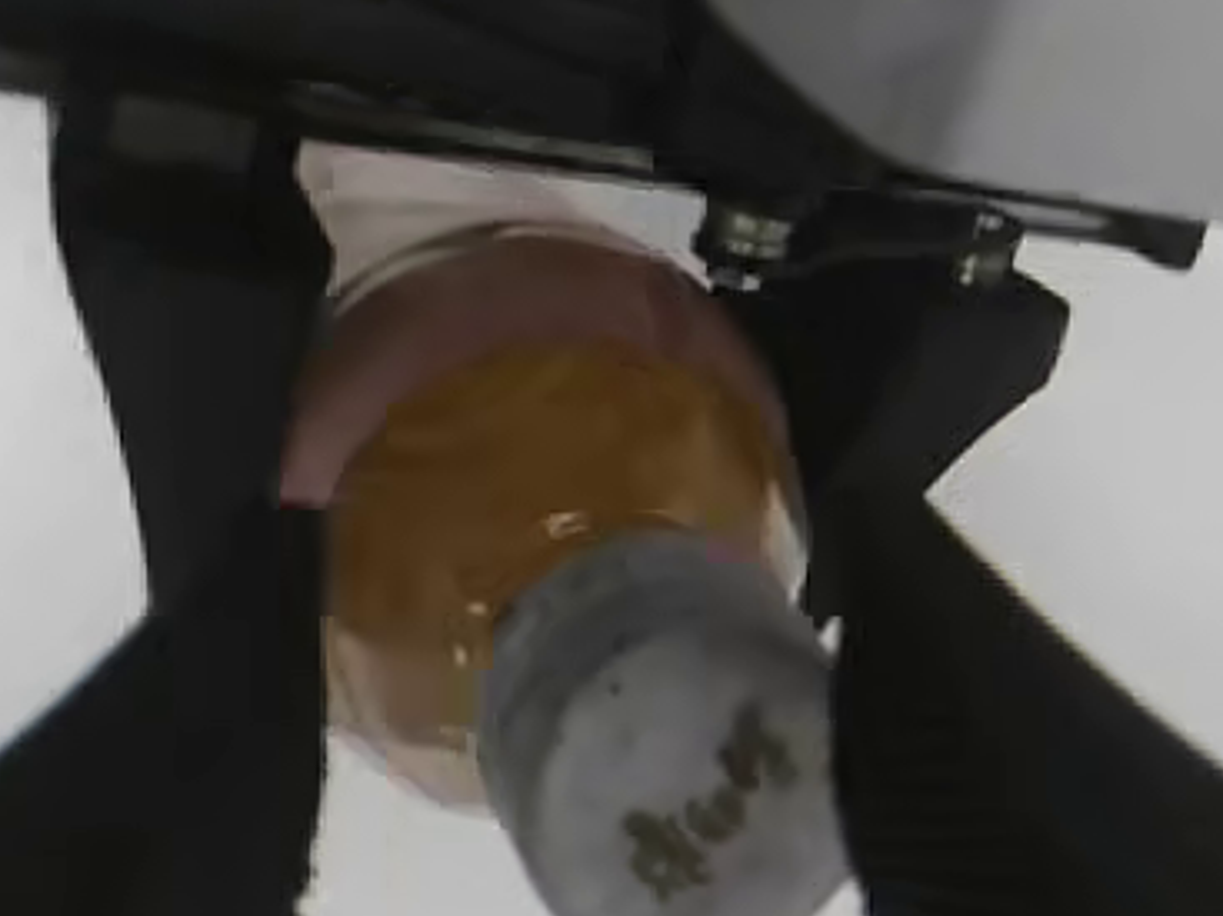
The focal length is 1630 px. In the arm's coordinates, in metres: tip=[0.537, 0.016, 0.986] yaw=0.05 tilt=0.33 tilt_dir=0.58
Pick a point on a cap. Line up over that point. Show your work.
Cap: pixel (661, 791)
Spot straight below the gripper: (592, 632)
Gap right in the image ≈ 0.003 m
Gap up in the image ≈ -0.009 m
Image right, in the arm's axes = (cos(yaw), sin(yaw)) = (cos(0.05), sin(0.05)) = (0.999, 0.050)
Image up, in the arm's axes = (-sin(yaw), cos(yaw)) = (-0.050, 0.999)
Move = gap right × image right + gap up × image up = 0.003 × (0.999, 0.050) + (-0.009) × (-0.050, 0.999) = (0.003, -0.009) m
New position = tip + move = (0.537, 0.016) + (0.003, -0.009) = (0.540, 0.007) m
Length of the move = √(0.003² + (-0.009)²) = 0.009 m
Lined up before the move (within 0.02 m)? 0.009 < 0.02, so yes
